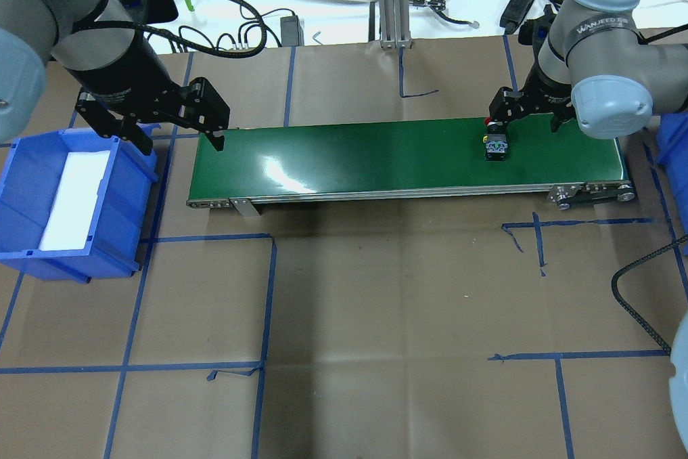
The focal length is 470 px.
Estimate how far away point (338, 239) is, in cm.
88.1
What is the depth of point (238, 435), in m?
0.75
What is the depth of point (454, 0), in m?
1.23
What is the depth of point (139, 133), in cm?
56.7
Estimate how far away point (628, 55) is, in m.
0.50
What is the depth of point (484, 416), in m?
0.74
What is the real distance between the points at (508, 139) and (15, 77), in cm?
72.6
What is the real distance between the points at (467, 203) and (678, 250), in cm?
37.9
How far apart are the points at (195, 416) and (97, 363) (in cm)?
20.4
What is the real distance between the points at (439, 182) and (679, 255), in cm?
44.3
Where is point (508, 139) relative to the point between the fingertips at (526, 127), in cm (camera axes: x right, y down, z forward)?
-2.0, 1.0, 4.6
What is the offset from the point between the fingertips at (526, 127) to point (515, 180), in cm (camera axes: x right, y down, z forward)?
-1.4, 8.9, 2.0
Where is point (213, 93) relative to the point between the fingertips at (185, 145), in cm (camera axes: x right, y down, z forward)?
6.4, -4.1, -7.4
